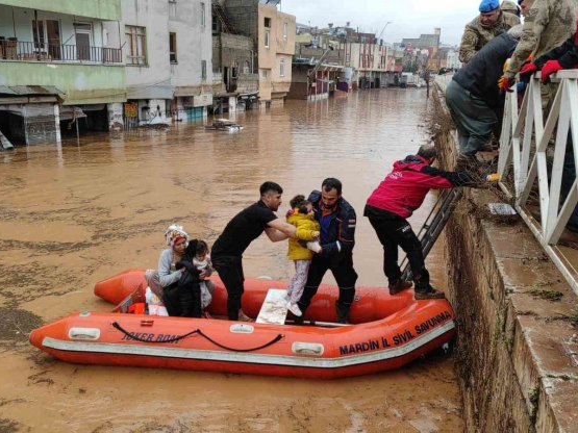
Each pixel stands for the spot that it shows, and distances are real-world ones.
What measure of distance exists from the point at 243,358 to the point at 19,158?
14369 millimetres

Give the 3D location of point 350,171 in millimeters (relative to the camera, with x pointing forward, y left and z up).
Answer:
(16255, -1780, 1310)

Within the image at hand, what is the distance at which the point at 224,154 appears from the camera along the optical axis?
751 inches

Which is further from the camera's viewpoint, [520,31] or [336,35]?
[336,35]

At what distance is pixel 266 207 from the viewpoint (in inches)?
216

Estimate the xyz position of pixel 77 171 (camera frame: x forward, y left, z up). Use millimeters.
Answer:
(15367, 5733, 1229)

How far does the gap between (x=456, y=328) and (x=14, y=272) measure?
602 centimetres

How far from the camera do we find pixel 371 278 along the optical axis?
791 centimetres

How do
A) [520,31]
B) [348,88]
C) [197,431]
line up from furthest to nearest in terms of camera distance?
[348,88]
[520,31]
[197,431]

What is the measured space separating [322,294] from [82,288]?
339 centimetres

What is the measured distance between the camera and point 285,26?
43.4m

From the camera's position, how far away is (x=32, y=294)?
7.17 meters

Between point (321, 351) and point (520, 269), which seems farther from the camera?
point (321, 351)

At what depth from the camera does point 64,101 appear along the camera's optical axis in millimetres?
20240

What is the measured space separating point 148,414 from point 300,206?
2274 mm

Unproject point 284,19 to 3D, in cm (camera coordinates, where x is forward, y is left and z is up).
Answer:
(4282, 31, 1501)

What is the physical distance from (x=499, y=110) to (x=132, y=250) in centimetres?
579

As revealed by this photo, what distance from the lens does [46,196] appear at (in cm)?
1247

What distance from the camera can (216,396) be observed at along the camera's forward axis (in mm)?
4960

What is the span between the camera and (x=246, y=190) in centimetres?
1339

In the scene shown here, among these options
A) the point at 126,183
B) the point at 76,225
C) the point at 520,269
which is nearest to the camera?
the point at 520,269

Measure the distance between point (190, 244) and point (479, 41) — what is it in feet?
16.1

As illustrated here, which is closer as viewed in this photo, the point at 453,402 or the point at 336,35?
the point at 453,402
